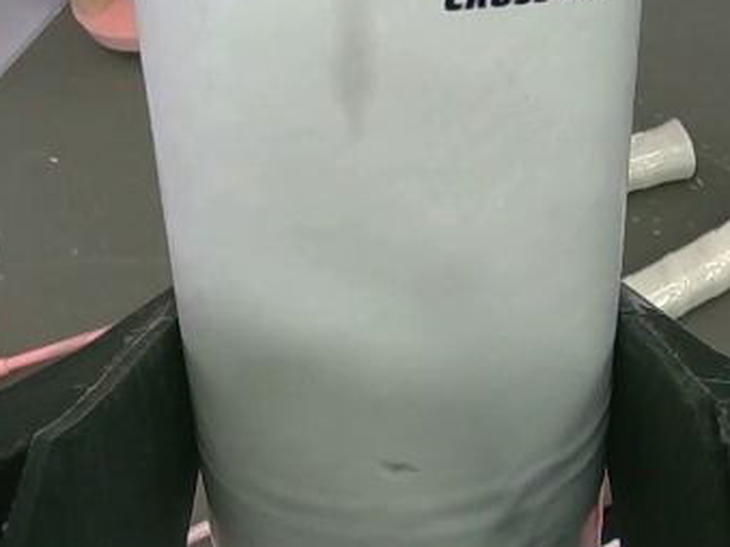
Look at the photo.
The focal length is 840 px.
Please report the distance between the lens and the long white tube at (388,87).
3.3 inches.
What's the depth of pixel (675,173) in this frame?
15.9 inches.
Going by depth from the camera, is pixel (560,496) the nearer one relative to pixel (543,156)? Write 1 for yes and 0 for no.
0
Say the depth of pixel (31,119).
24.5 inches.
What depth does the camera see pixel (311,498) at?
4.3 inches.
